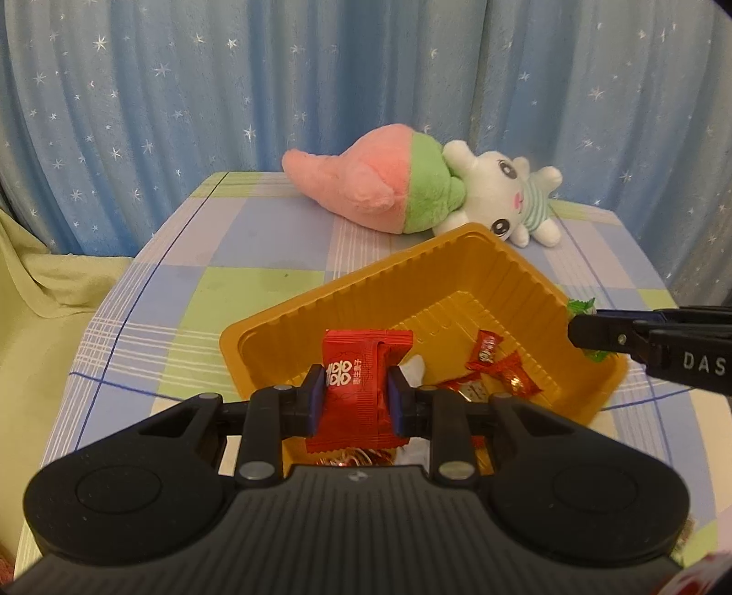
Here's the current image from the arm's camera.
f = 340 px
Seen from the camera, pixel (547, 472) lies at a depth of 5.4 cm.
Measured from the camera, the closer of pixel (394, 143) and pixel (139, 158) is pixel (394, 143).
Of pixel (647, 245) and pixel (598, 273), nearest the camera position is pixel (598, 273).
Pixel (184, 114) sits 55.0 cm from the camera.
The camera is separated from pixel (467, 202) by 39.5 cm.
Measured in 3D, the distance from pixel (394, 143) to pixel (139, 158) is 59.7 cm.
